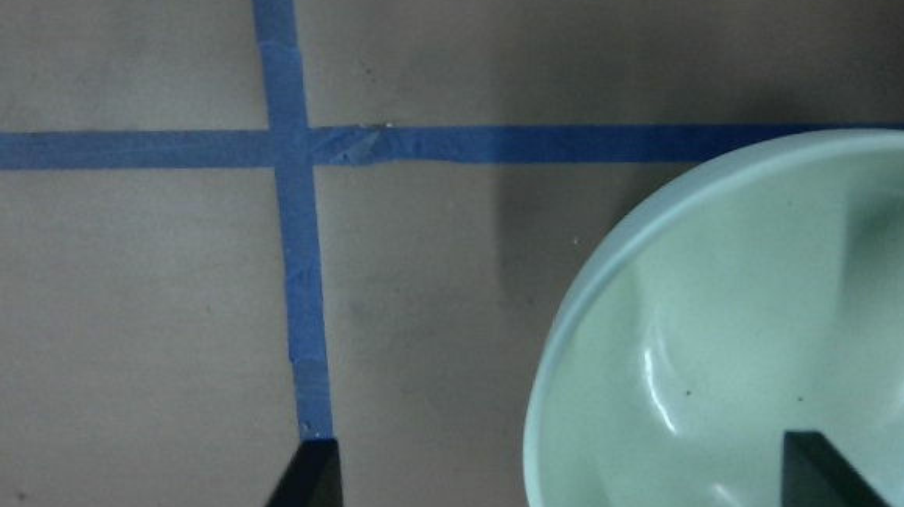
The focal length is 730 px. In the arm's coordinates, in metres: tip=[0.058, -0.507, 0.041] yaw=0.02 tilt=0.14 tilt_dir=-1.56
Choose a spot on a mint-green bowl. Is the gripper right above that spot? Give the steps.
Mint-green bowl: at (806, 283)
Going straight down, the gripper lands at: (556, 449)
Offset right in the image ≈ 0.069 m
Offset up in the image ≈ 0.022 m
Image right, in the arm's axes = (cos(yaw), sin(yaw)) = (cos(0.02), sin(0.02)) = (1.000, 0.020)
Image up, in the arm's axes = (-sin(yaw), cos(yaw)) = (-0.020, 1.000)
Move = offset right × image right + offset up × image up = 0.069 × (1.000, 0.020) + 0.022 × (-0.020, 1.000) = (0.069, 0.023) m
New position = tip + move = (0.058, -0.507) + (0.069, 0.023) = (0.127, -0.484) m
Distance to move = √(0.069² + 0.023²) = 0.073 m
Lined up (within 0.02 m)? 0.073 ≥ 0.02, so no
